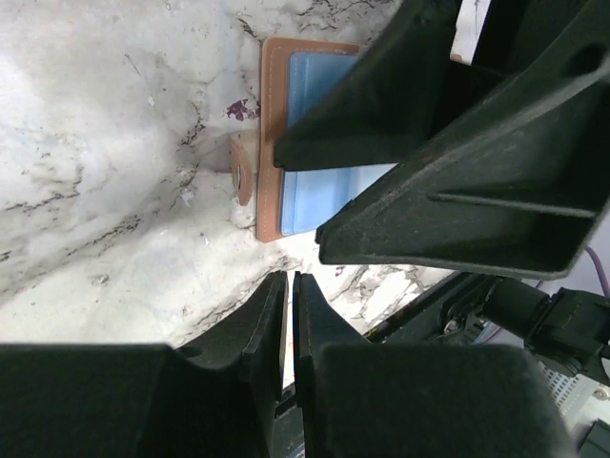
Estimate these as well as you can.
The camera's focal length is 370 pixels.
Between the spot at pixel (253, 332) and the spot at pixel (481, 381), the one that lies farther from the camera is the spot at pixel (253, 332).
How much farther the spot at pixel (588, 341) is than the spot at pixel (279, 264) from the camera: 0.132 m.
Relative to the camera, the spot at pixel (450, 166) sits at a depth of 0.099 m.
